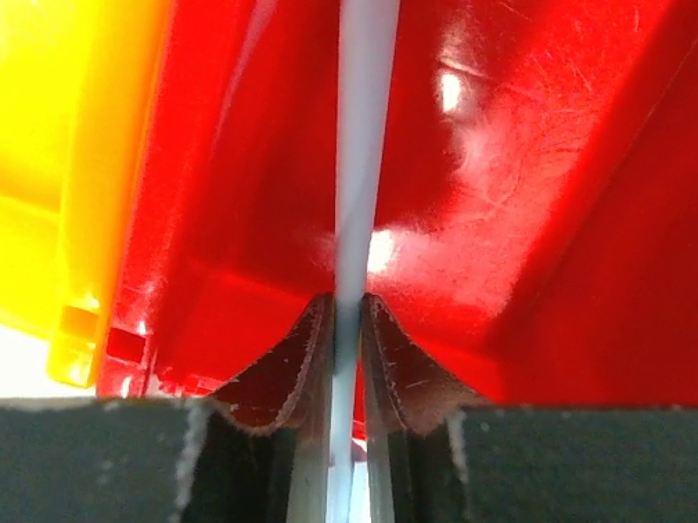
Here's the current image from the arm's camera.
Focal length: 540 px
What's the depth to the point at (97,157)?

Looks like 8.4 centimeters.

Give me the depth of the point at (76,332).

Roughly 10.1 centimeters.

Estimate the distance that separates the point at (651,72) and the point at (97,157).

The distance is about 13.5 centimeters.

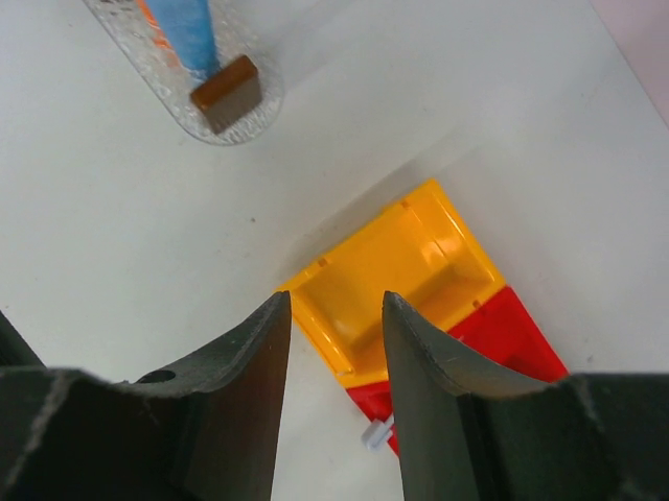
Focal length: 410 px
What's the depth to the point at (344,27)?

Looks like 42.4 centimeters.

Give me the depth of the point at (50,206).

Roughly 39.2 centimeters.

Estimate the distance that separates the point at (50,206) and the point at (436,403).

The distance is about 44.4 centimeters.

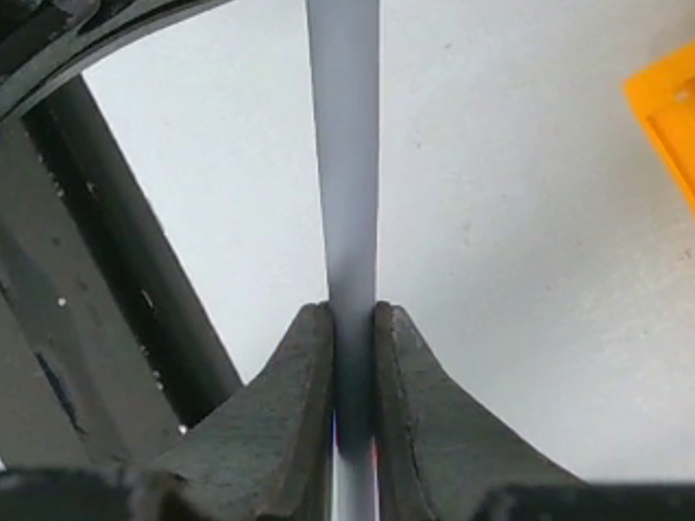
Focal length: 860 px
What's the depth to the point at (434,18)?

Looks like 34.6 centimeters.

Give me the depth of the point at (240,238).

Roughly 40.2 centimeters.

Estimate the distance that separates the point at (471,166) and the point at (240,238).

The distance is about 11.6 centimeters.

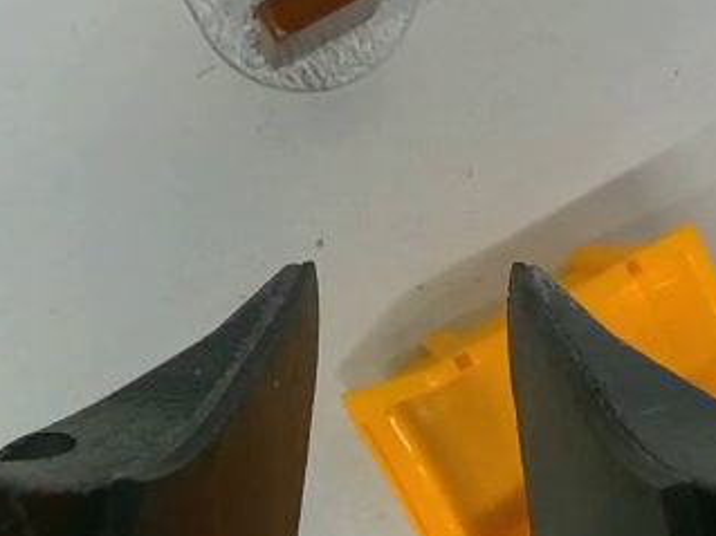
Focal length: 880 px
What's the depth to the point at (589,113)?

Looks like 46.2 centimeters.

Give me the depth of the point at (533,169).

Roughly 46.1 centimeters.

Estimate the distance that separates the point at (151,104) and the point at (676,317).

The distance is about 28.3 centimeters.

